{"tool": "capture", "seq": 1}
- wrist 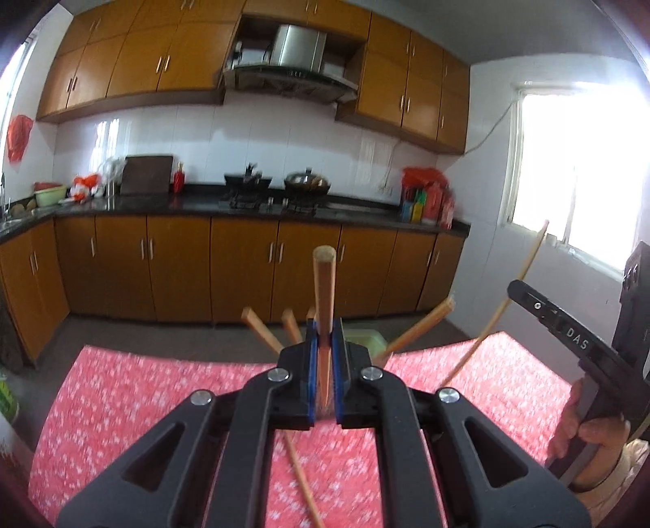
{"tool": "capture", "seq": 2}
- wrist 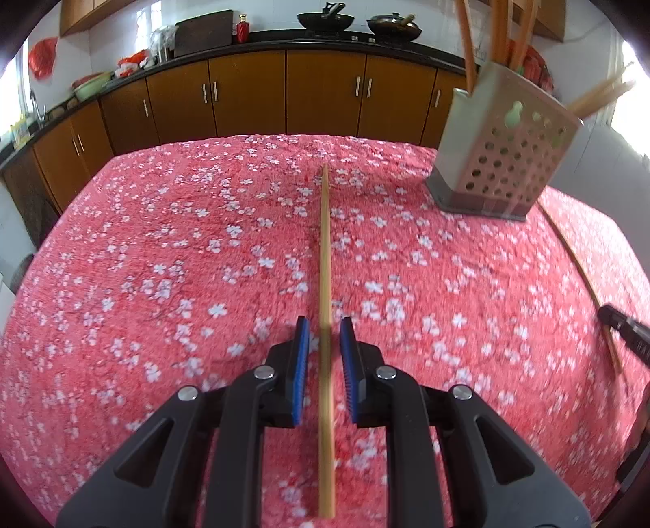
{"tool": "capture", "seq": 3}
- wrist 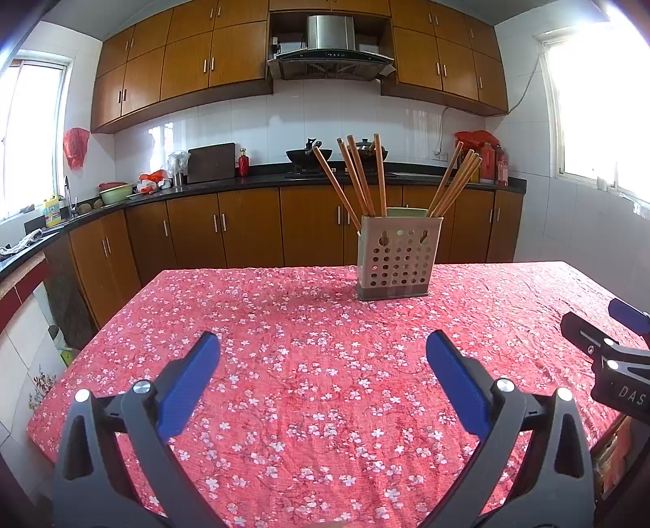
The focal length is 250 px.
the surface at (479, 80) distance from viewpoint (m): 1.34
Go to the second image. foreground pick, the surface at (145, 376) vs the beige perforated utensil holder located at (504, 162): surface at (145, 376)
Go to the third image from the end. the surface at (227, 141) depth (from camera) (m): 1.59
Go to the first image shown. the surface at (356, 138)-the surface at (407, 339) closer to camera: surface at (407, 339)
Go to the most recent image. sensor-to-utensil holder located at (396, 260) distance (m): 0.40
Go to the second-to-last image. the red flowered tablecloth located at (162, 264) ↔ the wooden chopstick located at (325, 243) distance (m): 0.12
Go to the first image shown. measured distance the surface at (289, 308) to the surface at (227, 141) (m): 1.29
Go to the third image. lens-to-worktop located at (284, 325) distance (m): 0.36
